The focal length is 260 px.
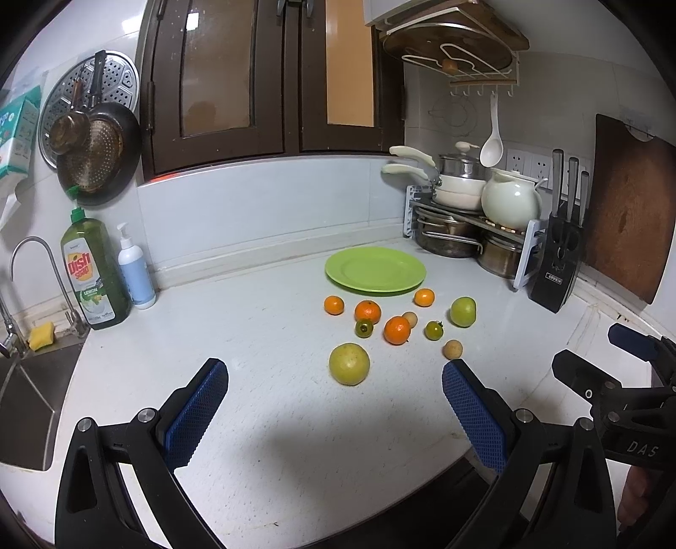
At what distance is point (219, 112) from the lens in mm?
488

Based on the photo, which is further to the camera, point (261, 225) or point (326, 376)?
point (261, 225)

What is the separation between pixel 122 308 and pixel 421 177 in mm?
808

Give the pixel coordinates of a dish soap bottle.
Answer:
(95, 275)

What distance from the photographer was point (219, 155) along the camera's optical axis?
0.53 metres

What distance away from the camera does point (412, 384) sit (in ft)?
1.00

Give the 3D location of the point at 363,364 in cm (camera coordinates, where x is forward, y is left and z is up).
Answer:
(29.5, -3.4, -9.2)

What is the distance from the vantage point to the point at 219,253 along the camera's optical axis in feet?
1.89

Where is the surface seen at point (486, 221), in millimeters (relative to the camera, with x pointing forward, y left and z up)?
(530, -361, 156)

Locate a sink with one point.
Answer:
(25, 389)

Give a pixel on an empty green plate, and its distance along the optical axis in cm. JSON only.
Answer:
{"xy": [375, 270], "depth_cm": 58.1}

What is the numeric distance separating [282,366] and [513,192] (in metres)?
0.56

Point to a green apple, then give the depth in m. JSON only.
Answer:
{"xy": [463, 311], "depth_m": 0.382}

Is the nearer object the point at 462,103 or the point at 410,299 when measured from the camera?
the point at 410,299

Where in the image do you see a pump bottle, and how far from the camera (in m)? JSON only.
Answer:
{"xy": [136, 270], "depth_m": 0.410}

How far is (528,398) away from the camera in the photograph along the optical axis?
0.830 ft

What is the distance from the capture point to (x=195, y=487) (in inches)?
6.74

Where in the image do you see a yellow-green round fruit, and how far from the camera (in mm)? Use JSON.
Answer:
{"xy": [350, 363], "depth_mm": 291}

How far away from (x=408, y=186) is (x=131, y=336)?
2.593ft

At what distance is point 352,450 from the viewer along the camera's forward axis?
0.23 metres

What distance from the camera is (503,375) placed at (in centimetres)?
29.8

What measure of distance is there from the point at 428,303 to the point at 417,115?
1.995ft

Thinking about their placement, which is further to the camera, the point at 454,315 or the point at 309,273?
the point at 309,273
